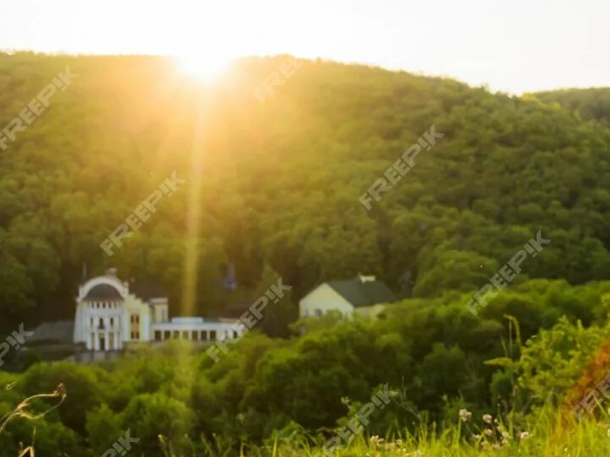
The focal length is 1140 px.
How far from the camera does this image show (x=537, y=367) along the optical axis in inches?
728

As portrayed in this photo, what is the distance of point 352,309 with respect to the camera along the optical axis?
66094mm

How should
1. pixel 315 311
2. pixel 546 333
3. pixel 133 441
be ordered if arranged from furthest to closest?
pixel 315 311, pixel 133 441, pixel 546 333

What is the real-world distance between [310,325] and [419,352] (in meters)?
9.84

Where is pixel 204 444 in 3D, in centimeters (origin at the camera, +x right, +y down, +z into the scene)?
(-51, 112, 603)

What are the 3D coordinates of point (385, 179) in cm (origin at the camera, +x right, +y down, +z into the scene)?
(512, -312, 7263)

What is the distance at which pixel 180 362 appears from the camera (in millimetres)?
58359

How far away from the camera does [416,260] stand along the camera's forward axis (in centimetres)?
7368

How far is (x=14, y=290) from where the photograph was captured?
8075 centimetres

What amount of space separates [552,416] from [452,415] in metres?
0.55

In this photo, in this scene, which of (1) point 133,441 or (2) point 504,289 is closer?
(1) point 133,441

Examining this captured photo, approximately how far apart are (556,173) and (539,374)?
63559mm

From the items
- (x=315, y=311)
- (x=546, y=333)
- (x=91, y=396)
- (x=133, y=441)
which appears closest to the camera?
(x=546, y=333)

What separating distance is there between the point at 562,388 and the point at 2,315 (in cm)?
7153

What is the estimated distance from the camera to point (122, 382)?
177 ft

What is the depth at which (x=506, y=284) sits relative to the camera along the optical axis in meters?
55.2

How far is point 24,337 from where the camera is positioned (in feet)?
248

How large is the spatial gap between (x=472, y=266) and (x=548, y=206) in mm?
12062

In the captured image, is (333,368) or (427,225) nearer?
(333,368)

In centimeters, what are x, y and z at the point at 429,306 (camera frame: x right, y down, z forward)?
(566, 355, 5155)

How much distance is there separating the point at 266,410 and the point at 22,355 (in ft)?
113

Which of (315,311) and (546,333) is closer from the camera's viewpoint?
(546,333)

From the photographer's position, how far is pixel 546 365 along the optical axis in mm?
17852
